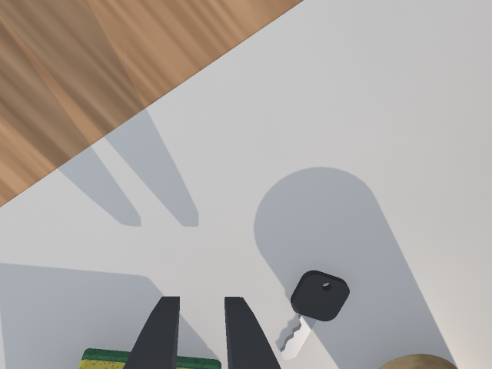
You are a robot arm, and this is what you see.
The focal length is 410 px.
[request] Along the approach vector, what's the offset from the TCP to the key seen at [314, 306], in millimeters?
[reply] approx. 16 millimeters
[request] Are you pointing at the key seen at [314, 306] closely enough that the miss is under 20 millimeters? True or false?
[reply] false
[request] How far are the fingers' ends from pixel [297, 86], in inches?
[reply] approx. 3.5 inches
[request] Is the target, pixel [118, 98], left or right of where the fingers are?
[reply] left
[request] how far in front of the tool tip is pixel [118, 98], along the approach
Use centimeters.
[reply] approx. 2.0 centimeters
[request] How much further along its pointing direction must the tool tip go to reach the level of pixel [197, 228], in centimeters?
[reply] approx. 2.0 centimeters
